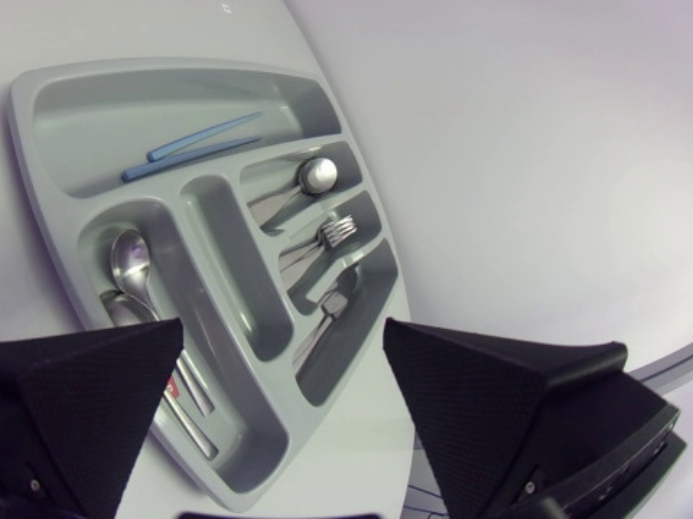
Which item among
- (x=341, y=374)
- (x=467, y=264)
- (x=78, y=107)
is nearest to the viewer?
(x=78, y=107)

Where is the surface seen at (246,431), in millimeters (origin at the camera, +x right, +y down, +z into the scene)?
(-66, 125, 204)

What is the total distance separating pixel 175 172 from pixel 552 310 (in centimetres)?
75.8

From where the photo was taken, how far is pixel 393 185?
0.645 metres

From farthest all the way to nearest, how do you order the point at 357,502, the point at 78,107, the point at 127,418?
the point at 357,502 → the point at 78,107 → the point at 127,418

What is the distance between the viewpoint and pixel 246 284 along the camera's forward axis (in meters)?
0.221

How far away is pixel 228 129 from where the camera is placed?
276mm

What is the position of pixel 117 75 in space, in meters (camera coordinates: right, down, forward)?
(-0.130, -0.109, 0.135)

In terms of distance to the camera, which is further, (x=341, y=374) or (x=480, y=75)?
(x=480, y=75)

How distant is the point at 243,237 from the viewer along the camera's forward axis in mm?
208

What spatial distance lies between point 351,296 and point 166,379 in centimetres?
32.9

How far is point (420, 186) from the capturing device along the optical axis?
629 millimetres

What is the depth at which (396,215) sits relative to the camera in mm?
669

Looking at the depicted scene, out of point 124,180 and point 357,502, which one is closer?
point 124,180

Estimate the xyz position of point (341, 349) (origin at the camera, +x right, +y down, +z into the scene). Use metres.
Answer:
(-0.003, 0.086, 0.305)

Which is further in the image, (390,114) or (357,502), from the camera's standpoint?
(390,114)

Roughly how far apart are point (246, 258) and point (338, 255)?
0.528ft

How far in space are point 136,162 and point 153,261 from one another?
2.85 inches

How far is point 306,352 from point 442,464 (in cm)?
23.5

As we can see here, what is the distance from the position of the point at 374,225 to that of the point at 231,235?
23.8 cm

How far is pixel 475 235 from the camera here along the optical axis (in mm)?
633

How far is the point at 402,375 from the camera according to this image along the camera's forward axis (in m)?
0.094

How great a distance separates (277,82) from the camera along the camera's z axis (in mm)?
305
